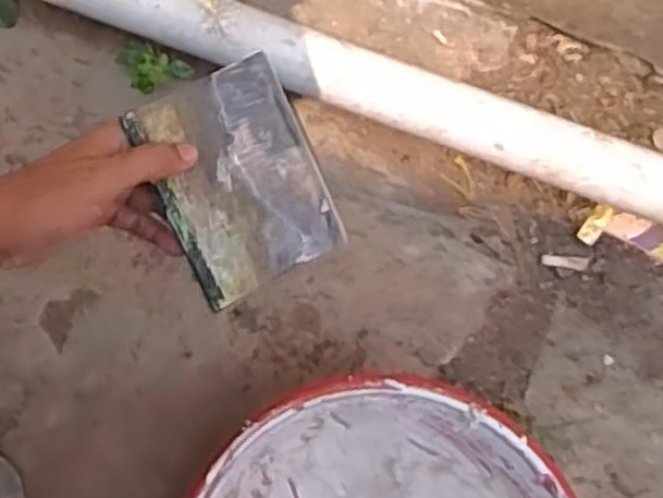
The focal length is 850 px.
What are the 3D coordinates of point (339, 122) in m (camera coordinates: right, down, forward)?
(0.005, -0.100, 0.671)

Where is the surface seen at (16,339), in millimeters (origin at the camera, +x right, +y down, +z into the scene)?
(-236, 68, 618)

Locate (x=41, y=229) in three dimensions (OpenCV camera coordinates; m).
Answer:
(-0.144, -0.009, 0.407)

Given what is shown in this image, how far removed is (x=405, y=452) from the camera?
60.7 centimetres

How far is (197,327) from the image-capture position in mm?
638

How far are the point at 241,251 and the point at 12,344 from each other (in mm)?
249

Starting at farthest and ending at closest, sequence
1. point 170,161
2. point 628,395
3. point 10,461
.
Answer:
point 628,395, point 10,461, point 170,161

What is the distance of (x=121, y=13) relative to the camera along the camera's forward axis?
57.9cm

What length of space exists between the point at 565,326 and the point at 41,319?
39.2cm

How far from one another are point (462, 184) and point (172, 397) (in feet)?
0.90

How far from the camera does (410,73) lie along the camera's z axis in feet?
1.99

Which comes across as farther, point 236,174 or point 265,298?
point 265,298

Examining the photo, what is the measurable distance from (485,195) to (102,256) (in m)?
0.30

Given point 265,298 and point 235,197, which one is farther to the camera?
point 265,298

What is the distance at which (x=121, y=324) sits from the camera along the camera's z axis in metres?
0.63

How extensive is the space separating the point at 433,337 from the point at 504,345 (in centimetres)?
5.3

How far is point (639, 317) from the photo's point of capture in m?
0.68

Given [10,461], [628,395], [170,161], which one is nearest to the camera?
[170,161]

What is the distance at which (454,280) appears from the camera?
2.163 feet

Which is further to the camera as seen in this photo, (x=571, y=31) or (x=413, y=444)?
(x=571, y=31)

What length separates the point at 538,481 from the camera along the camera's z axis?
55.7 centimetres

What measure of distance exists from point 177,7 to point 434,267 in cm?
27.2

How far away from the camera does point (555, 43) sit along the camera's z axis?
699mm
